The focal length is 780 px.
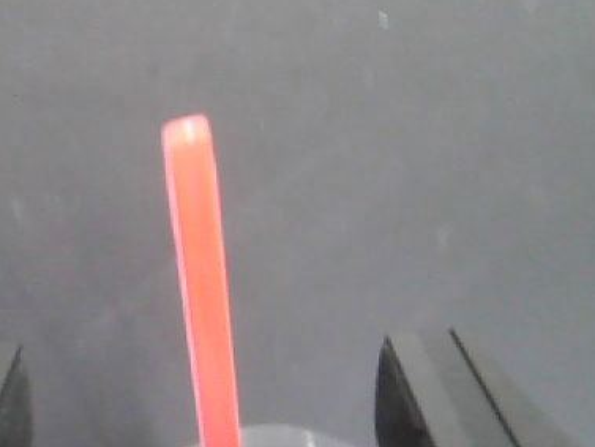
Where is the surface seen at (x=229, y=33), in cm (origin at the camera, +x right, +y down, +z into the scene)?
(-2.6, -7.2, 29.3)

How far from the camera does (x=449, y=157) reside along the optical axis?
28.1cm

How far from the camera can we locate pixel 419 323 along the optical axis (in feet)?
0.790

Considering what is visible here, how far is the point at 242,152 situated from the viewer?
0.863 ft

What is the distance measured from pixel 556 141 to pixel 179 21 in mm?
145

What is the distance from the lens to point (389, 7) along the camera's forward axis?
319mm

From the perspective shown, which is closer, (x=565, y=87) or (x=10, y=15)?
(x=10, y=15)

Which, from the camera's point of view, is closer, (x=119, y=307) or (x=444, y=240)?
(x=119, y=307)

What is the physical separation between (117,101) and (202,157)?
16.7cm

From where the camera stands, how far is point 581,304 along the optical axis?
0.844 ft

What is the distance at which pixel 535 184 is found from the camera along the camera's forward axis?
28.2 centimetres

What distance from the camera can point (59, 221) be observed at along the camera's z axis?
233mm

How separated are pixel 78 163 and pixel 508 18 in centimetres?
18.9

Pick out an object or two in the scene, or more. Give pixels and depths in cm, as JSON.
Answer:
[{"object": "dark tabletop", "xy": [431, 79], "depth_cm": 30.1}, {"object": "red spoon", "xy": [199, 300], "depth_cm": 11.3}]

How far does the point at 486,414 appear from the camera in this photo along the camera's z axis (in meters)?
0.097

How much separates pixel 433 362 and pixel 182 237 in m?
0.038

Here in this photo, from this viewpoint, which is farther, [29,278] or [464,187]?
[464,187]

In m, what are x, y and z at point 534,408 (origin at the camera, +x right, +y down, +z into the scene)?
(0.028, 0.022, 0.098)
